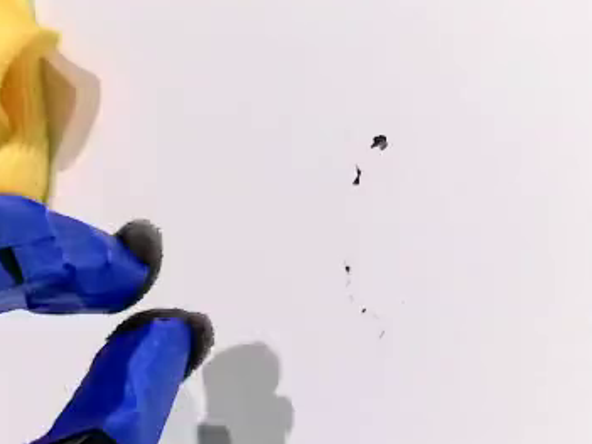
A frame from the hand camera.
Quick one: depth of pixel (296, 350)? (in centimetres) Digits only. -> 15.5
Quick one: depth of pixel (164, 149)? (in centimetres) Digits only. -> 20.2
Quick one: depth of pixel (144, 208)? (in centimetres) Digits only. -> 19.8
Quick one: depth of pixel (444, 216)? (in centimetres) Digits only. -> 14.7
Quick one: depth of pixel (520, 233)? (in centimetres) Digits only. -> 13.8
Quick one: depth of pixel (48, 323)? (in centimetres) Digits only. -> 19.9
